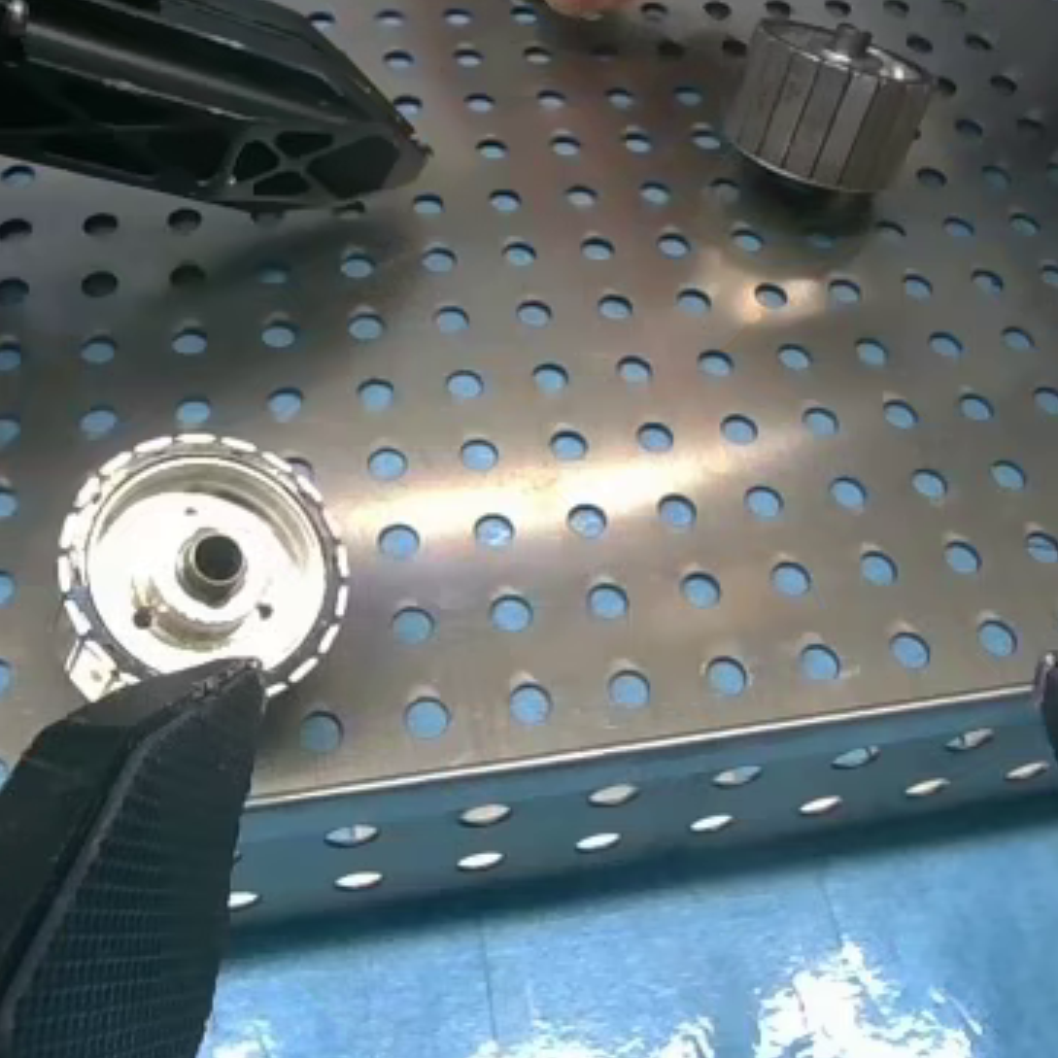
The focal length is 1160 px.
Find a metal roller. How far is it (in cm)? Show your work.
Location: (829, 109)
Edges: (745, 78), (914, 135)
Span in pixels = √((914 − 745)² + (135 − 78)²) = 178 px
True span ≈ 3.3 cm
Distance = focal length × true span ÷ span in pixels = 1160 × 3.3 ÷ 178 = 21.5 cm
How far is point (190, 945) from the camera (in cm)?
8.4
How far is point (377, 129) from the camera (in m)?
0.200
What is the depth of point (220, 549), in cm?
14.9
